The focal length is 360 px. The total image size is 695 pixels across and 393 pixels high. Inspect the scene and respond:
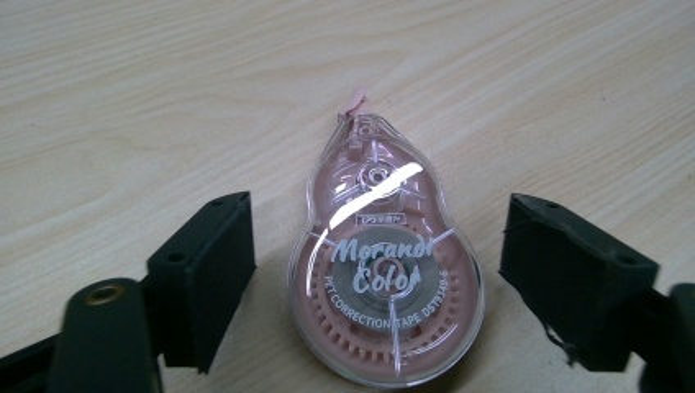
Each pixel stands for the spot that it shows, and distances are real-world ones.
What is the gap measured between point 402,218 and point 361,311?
28mm

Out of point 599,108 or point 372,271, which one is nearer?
point 372,271

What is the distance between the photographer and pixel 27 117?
0.135 metres

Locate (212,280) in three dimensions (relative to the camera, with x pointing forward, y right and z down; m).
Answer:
(0.070, -0.027, 0.017)

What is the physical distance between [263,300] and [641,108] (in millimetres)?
165

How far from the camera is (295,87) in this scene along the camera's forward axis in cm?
14.6

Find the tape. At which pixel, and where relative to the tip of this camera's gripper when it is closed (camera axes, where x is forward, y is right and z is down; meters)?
(384, 271), offset (-0.022, 0.000, 0.012)

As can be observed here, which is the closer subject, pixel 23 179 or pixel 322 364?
pixel 322 364

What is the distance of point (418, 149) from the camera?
0.130m

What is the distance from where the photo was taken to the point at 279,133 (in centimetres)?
13.4

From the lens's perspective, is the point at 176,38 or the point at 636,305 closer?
the point at 636,305

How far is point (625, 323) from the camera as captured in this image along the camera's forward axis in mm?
65

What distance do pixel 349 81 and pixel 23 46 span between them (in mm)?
144

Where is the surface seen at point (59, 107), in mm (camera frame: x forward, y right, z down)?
(138, -113, -35)

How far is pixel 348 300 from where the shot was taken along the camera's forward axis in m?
0.089

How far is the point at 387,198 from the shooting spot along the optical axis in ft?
0.341

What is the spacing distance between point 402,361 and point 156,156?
0.351 feet

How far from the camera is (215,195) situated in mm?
120
